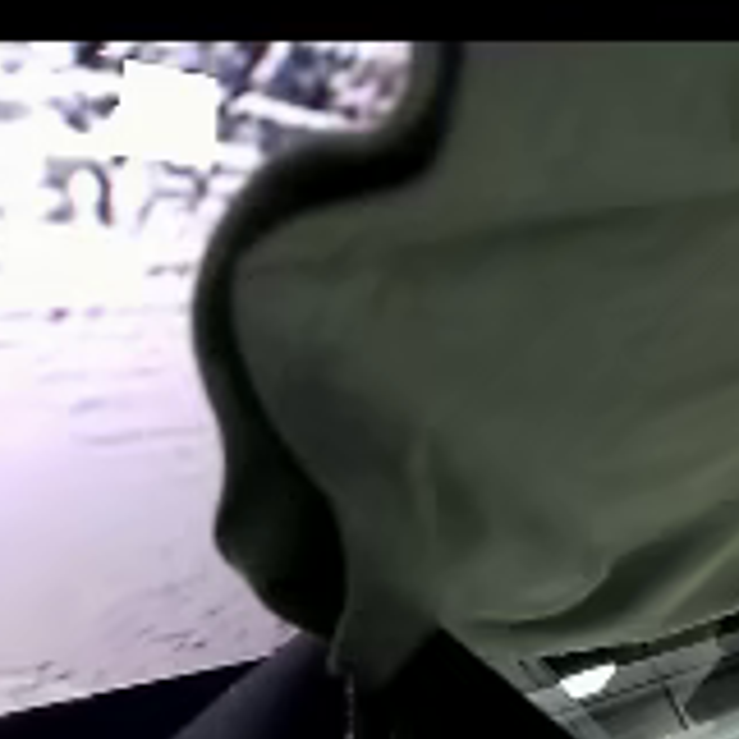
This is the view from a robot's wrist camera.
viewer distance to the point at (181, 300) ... 5.0 inches.
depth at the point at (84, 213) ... 4.4 inches.
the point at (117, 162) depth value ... 4.4 inches.
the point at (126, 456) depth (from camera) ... 5.3 inches.
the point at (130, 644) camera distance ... 6.2 inches.
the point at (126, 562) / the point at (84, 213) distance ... 2.1 inches.
